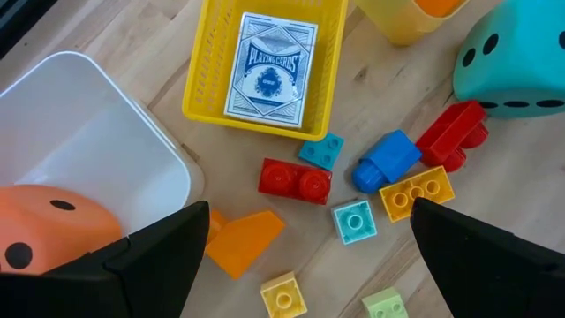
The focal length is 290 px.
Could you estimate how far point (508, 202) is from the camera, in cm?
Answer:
28.3 cm
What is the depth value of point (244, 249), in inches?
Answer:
9.4 in
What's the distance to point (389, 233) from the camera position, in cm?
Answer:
27.7 cm
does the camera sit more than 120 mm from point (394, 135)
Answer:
yes
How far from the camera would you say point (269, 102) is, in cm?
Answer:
23.8 cm
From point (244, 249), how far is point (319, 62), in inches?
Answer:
6.8 in
